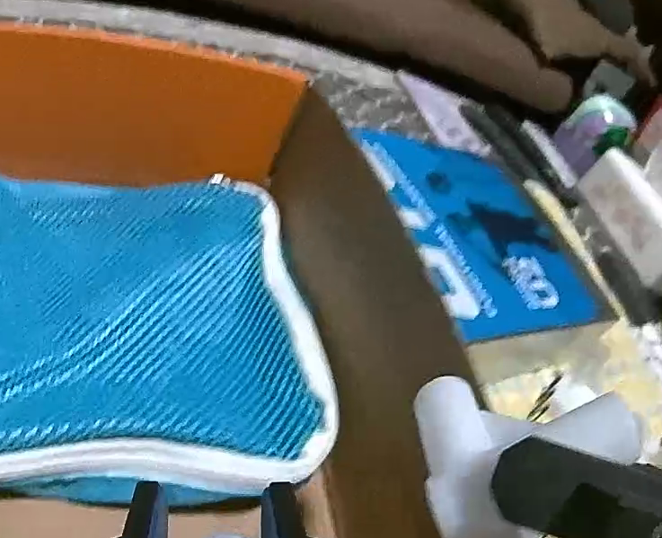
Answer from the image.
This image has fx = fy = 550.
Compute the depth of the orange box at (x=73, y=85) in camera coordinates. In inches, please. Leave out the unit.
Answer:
9.0
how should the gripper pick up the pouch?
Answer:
pinch a fold of the soft fabric or its raised edge and lift slowly, so it doesn't snag on the box walls.
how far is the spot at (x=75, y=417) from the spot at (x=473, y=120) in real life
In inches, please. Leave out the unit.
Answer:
23.8
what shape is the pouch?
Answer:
roughly rectangular with rounded corners
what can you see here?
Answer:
there's a zipped mesh pouch in an open box, a printed carton beside it, a white pipe-like piece and some blurry clutter behind.
